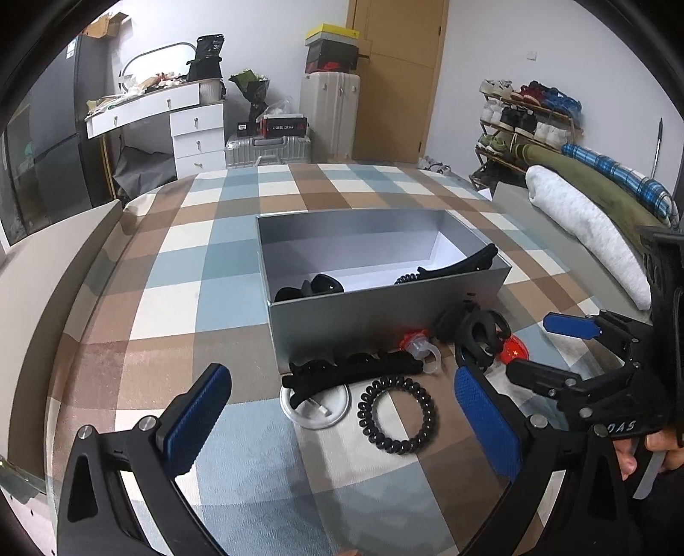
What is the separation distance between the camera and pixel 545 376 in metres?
0.11

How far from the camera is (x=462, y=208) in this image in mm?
430

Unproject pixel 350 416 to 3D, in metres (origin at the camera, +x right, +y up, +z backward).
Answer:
(0.005, -0.075, -0.147)

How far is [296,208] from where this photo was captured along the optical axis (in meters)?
0.35

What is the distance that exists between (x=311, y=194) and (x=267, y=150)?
3.525ft

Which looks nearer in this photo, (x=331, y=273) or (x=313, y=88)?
(x=331, y=273)

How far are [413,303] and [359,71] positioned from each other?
87.44 inches

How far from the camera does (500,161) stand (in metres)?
1.25

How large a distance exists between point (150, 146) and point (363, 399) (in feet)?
7.29

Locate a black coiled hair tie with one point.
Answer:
(398, 420)

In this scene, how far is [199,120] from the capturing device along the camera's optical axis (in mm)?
1120

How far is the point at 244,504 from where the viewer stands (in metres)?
0.10

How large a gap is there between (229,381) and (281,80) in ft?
6.76

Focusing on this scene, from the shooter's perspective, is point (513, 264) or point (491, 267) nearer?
point (491, 267)

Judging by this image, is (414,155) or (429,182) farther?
(414,155)

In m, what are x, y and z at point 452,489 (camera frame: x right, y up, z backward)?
(0.065, -0.115, -0.113)

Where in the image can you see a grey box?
[384, 319]

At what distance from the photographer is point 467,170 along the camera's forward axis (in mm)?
1763

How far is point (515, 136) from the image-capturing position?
1050 millimetres
